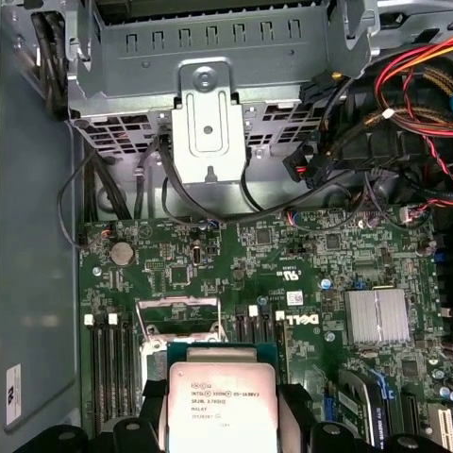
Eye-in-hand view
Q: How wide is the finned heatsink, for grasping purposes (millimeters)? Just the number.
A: 48
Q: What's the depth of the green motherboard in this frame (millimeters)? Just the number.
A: 315
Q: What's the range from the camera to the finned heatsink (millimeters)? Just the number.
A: 299
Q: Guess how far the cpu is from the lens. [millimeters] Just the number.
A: 141
